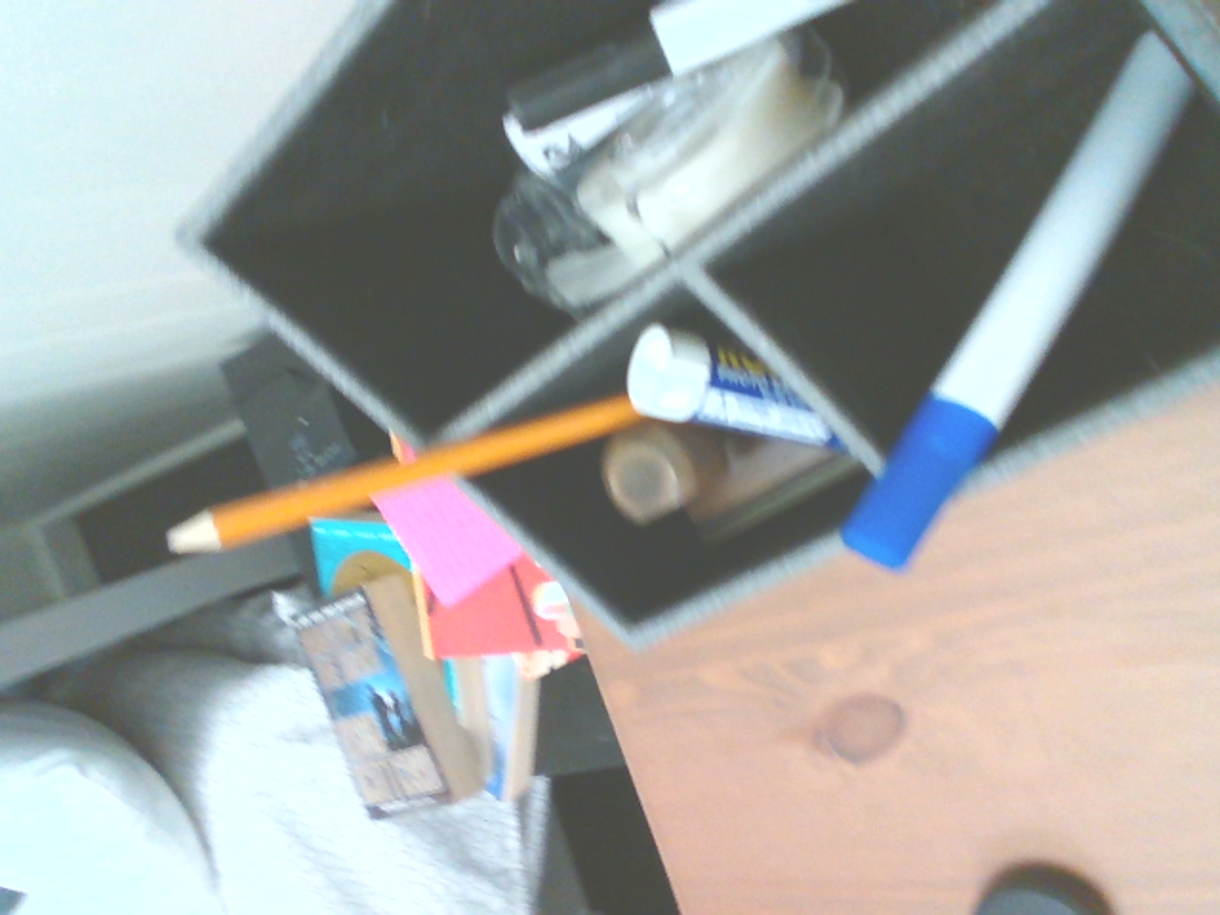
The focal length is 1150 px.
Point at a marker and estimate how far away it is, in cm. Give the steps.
Pixel: (1039, 315)
Edge pixels: (995, 287), (1060, 327)
Apparent span = sqrt((1060 - 995)^2 + (327 - 287)^2) = 76 px
Actual span: about 1.3 cm
Distance = focal length * actual span / apparent span = 1150 * 1.3 / 76 = 19.7 cm
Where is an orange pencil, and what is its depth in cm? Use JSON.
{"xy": [410, 469], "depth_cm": 23.9}
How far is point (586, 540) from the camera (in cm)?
27.7
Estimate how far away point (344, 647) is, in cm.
81.5
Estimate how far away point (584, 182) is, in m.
0.26
